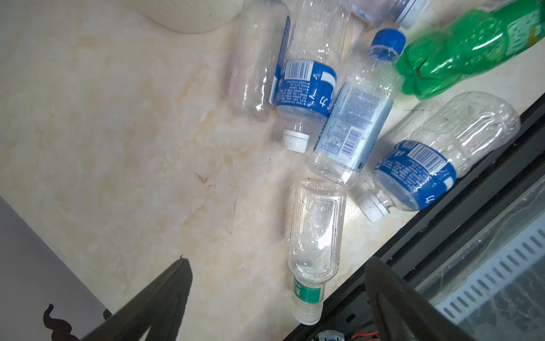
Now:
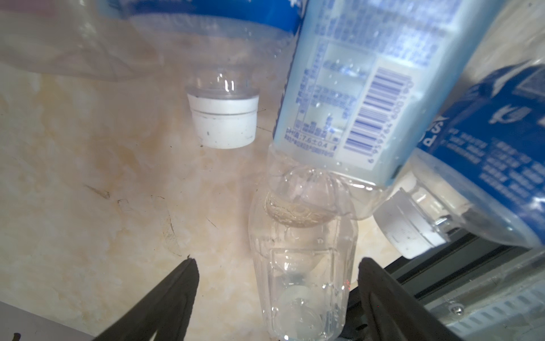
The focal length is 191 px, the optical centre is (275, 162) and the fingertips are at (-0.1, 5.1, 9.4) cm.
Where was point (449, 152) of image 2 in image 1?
[383, 166]
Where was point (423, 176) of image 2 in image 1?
[376, 180]
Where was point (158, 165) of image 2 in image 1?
[242, 167]
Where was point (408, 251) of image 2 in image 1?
[370, 215]
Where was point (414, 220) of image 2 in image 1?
[374, 200]
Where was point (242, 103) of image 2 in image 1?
[305, 135]
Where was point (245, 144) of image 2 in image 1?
[302, 151]
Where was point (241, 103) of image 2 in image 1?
[305, 134]
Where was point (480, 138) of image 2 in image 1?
[391, 160]
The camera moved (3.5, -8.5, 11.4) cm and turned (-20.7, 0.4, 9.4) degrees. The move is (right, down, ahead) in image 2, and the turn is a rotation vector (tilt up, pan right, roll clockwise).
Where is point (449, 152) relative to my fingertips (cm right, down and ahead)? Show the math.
Match in image 1: (383, 166)
Lens distortion: small
Corrected for the turn = (383, 166) rotated by (20.7, -0.4, -9.4) degrees = (383, 75)
Parallax in y = 75 - 152 = -77 px
Pixels from centre = 75 - 162 = -87 px
Depth = (focal length * move down - pixels from centre * move ahead) / parallax = (191 * (-8.5) - (-87) * 11.4) / (-77) = (-1623.5 - (-991.8)) / (-77) = -631.7 / (-77) = 8.2 cm
Right of the camera = (x - centre x) * depth / focal length = (449 - 275) * 8.2 / 191 = 7.5 cm
Down from the camera = (y - centre y) * depth / focal length = (152 - 162) * 8.2 / 191 = -0.4 cm
From the fingertips = (right, down, depth) - fingertips = (7.5, -0.4, 8.2) - (-0.1, 5.1, 9.4) = (7.6, -5.5, -1.2) cm
Between the fingers? no
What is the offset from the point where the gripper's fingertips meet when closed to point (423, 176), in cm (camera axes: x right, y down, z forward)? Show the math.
Match in image 1: (376, 180)
Lens distortion: small
Corrected for the turn = (376, 180) rotated by (20.7, -0.4, -9.4) degrees = (375, 92)
Parallax in y = 92 - 176 = -84 px
Pixels from centre = 92 - 162 = -70 px
Depth = (focal length * move down - pixels from centre * move ahead) / parallax = (191 * (-8.5) - (-70) * 11.4) / (-84) = (-1623.5 - (-798)) / (-84) = -825.5 / (-84) = 9.8 cm
Right of the camera = (x - centre x) * depth / focal length = (423 - 275) * 9.8 / 191 = 7.6 cm
Down from the camera = (y - centre y) * depth / focal length = (176 - 162) * 9.8 / 191 = 0.7 cm
From the fingertips = (right, down, depth) - fingertips = (7.6, 0.7, 9.8) - (-0.1, 5.1, 9.4) = (7.7, -4.4, 0.4) cm
Between the fingers? no
